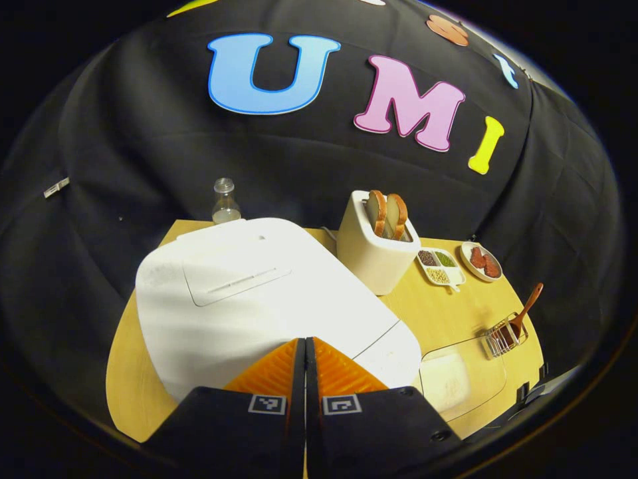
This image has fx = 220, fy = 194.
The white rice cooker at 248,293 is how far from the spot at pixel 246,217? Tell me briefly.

Approximately 477 mm.

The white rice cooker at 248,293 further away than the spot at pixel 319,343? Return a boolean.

true

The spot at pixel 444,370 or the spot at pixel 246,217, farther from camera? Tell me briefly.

The spot at pixel 246,217, I'd say.

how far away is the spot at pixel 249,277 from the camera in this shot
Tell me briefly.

Around 204 mm.

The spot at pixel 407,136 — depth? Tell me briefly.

Roughly 496 mm from the viewpoint.

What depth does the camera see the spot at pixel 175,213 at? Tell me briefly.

549 mm from the camera.

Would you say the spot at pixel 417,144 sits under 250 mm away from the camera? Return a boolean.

false

